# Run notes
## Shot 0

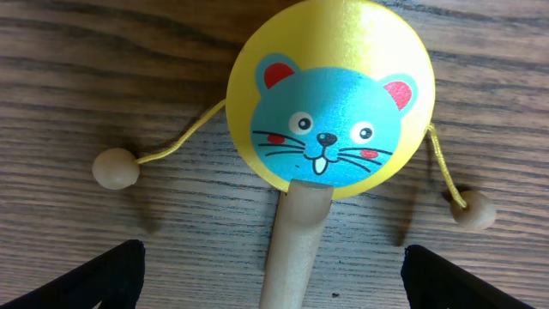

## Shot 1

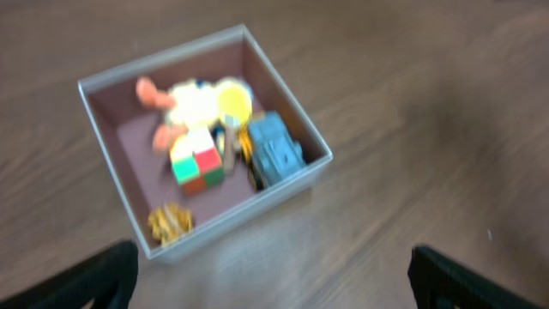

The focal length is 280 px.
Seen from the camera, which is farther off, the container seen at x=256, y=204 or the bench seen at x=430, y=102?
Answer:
bench
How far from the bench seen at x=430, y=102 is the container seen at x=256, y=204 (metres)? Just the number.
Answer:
0.341
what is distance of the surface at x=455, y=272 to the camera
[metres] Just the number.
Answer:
0.073
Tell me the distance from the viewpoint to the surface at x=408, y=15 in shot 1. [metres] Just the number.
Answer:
0.512
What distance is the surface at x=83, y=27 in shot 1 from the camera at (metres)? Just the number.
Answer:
0.415
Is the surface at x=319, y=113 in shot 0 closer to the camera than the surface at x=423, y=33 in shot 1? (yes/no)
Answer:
Yes
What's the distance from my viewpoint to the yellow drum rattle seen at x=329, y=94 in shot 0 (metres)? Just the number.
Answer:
0.065
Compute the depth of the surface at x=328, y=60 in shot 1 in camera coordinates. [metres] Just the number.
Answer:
0.446
